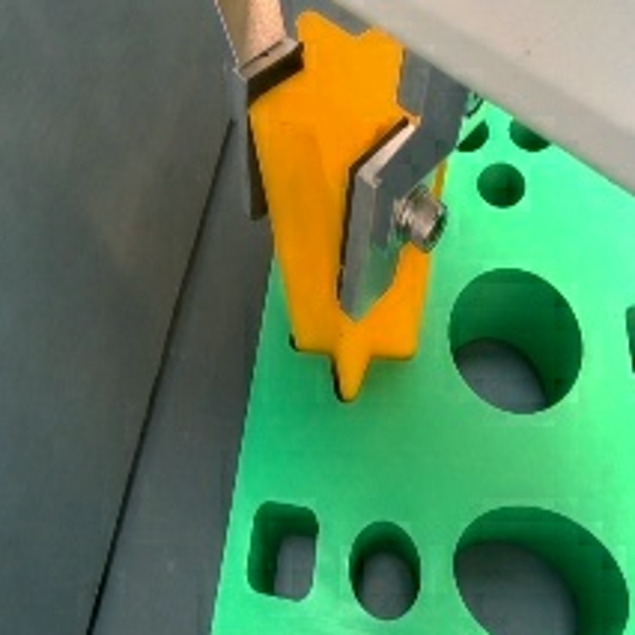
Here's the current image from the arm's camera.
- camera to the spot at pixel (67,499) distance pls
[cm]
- 22.7 cm.
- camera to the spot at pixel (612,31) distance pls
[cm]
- 6.7 cm.
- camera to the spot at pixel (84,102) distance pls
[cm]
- 27.2 cm.
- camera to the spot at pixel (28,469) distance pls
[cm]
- 21.8 cm.
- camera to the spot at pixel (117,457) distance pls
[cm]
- 24.7 cm.
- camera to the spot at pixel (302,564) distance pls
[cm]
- 19.7 cm.
